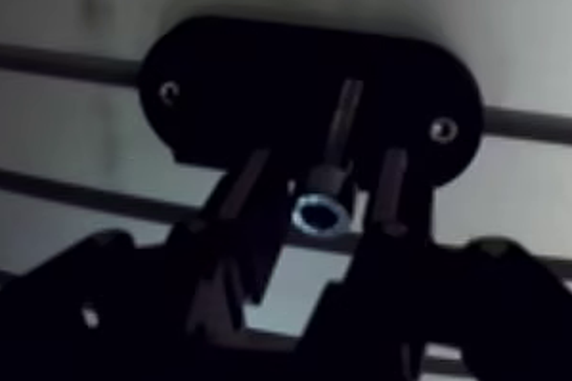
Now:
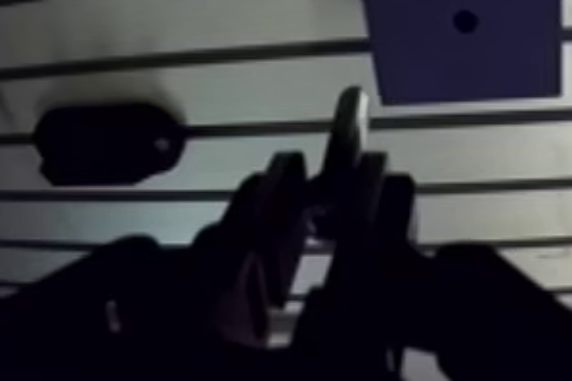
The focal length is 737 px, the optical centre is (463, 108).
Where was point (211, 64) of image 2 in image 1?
out of view
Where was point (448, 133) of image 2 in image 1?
out of view
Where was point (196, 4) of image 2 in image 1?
out of view
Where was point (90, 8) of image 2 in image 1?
out of view
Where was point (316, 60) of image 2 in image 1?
out of view
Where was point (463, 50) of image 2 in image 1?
out of view
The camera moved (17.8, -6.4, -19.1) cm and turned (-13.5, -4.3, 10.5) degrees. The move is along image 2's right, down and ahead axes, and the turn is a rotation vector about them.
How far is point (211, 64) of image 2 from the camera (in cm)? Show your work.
Same point in image 1: out of view, so can't triangulate
Estimated depth ≈ 37.6 cm
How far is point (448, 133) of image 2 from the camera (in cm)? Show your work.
Same point in image 1: out of view, so can't triangulate
Estimated depth ≈ 40.0 cm
